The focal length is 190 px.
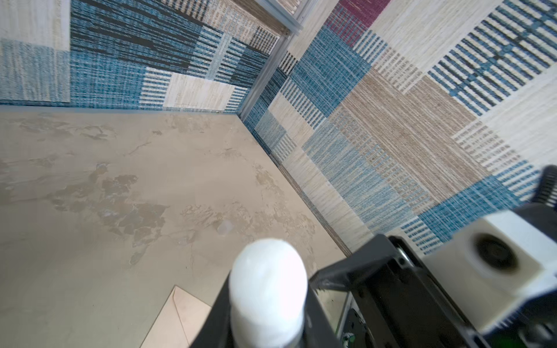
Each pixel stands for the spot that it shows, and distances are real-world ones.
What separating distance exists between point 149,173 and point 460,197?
0.790 metres

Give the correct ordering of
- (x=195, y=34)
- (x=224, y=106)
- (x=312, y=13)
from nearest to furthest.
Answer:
(x=195, y=34)
(x=312, y=13)
(x=224, y=106)

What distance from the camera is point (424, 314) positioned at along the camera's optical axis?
0.476 ft

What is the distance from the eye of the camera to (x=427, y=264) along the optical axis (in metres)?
0.161

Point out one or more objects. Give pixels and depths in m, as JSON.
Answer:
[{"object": "white cylindrical tube", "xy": [268, 271], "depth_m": 0.058}]

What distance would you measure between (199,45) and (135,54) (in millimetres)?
164

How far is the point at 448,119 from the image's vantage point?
20.03 inches

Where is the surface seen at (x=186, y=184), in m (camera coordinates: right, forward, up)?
(-0.196, 0.477, -0.036)

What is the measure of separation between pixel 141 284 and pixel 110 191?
17.1 centimetres

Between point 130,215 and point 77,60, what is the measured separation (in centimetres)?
31.7

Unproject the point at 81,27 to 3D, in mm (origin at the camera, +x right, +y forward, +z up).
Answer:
(-349, 366, 248)

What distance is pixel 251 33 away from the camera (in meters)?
0.625

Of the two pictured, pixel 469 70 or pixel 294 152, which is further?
pixel 294 152

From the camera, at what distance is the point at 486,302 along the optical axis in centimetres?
12.5

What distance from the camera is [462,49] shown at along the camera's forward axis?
0.472 meters

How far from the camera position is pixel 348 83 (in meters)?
0.631

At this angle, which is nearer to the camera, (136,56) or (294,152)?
(136,56)

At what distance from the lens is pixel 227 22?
54.6cm
